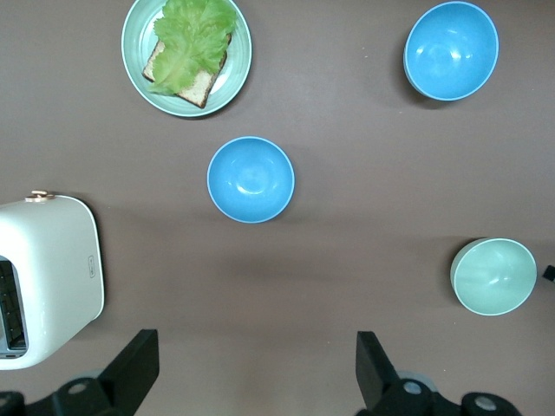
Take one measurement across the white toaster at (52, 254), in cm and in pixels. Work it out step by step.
Actual size ~ 25.1 cm
Edge pixels: (52, 194), (52, 354)
Size in pixels = 354 - 194 = 160 px
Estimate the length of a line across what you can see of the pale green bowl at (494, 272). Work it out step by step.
Actual size ~ 13.1 cm
Edge pixels: (493, 238), (493, 315)
Size in pixels = 315 - 238 = 77 px
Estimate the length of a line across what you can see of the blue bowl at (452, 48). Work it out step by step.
Actual size ~ 13.5 cm
Edge pixels: (404, 51), (498, 51)
Size in pixels = 498 - 404 = 94 px
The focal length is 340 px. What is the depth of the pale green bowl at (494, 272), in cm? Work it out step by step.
Distance = focal length * actual size / size in pixels = 340 * 13.1 / 77 = 57.8 cm
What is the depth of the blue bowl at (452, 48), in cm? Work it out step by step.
Distance = focal length * actual size / size in pixels = 340 * 13.5 / 94 = 48.8 cm
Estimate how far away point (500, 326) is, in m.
0.62
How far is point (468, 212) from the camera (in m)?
0.58
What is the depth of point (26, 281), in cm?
43.8
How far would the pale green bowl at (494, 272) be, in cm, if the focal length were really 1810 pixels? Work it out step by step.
Distance = focal length * actual size / size in pixels = 1810 * 13.1 / 77 = 307.9 cm
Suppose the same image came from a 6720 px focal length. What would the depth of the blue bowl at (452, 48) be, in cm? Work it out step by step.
Distance = focal length * actual size / size in pixels = 6720 * 13.5 / 94 = 965.1 cm
